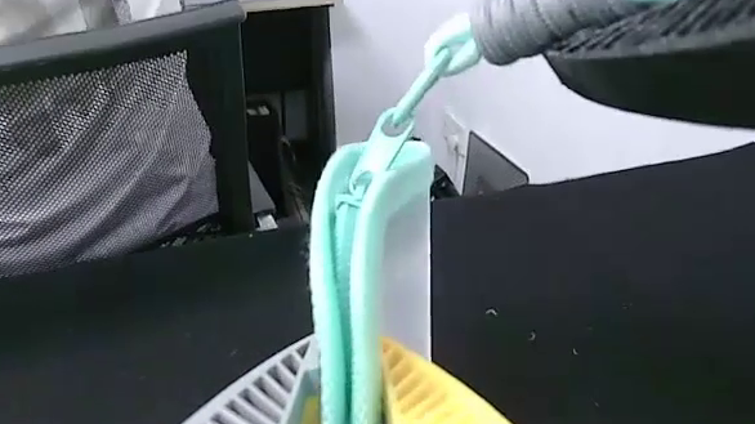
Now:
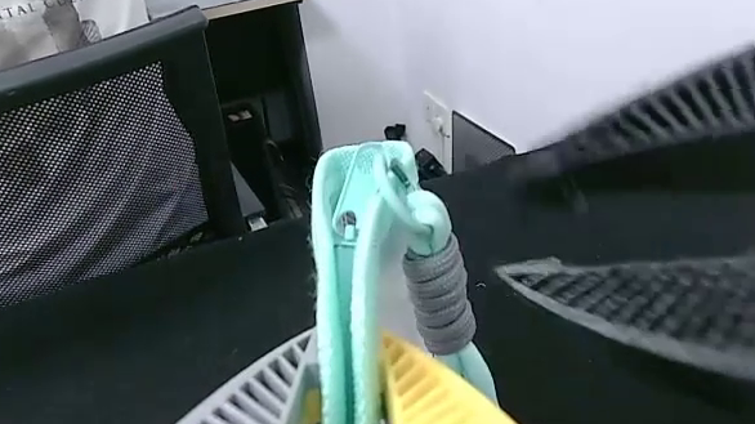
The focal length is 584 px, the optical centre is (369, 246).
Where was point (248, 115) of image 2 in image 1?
[265, 111]
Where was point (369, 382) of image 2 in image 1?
moved
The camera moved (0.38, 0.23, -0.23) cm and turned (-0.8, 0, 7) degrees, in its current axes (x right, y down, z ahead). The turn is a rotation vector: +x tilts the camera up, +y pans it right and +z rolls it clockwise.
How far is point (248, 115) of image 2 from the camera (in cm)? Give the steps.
Same point in image 1: (265, 111)
Lens distortion: small
Corrected for the turn = (265, 111) rotated by (0.8, 0, -7) degrees = (248, 116)
Shift in y = 116 - 115 = 1 px, too small to triangulate
Depth ~ 138.3 cm
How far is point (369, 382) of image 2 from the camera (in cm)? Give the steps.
Same point in image 1: it moved, so can't triangulate
Depth ~ 10.7 cm
